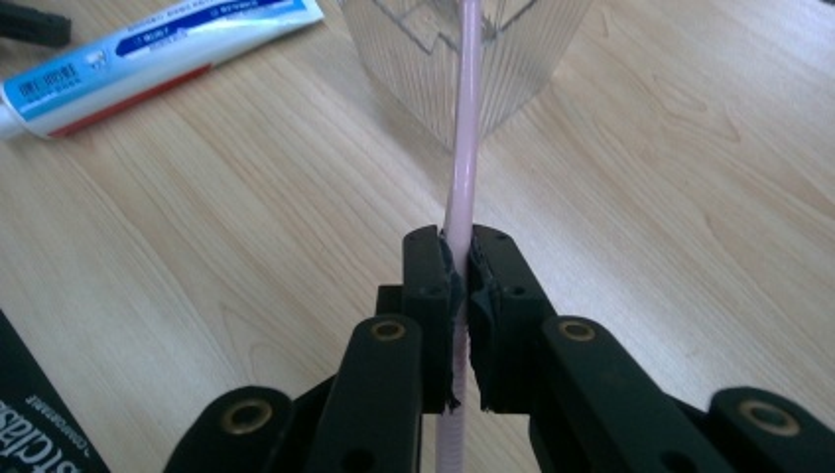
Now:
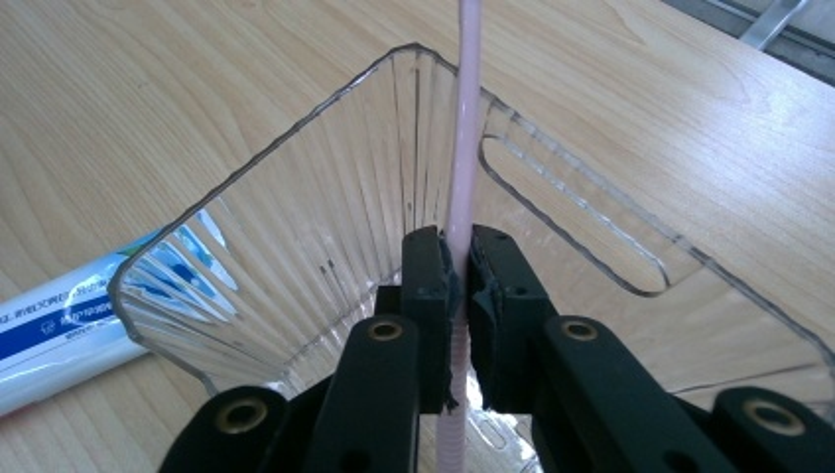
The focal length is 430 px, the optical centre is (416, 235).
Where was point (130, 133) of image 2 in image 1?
out of view
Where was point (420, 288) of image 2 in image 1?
on the gripper
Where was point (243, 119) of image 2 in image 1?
out of view
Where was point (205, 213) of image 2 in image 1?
out of view
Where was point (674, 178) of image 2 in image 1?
out of view
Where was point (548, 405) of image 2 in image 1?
on the gripper
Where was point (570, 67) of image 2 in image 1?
out of view
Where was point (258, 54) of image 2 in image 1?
out of view
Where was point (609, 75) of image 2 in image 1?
out of view
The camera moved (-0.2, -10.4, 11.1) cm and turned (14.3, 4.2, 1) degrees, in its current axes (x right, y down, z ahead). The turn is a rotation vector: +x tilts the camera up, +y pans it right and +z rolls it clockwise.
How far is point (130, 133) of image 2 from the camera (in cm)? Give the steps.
Same point in image 1: out of view, so can't triangulate
Depth by eye ≈ 24.1 cm
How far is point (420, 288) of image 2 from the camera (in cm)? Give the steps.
Same point in image 1: it moves with the camera, so can't triangulate
Depth by eye ≈ 7.7 cm
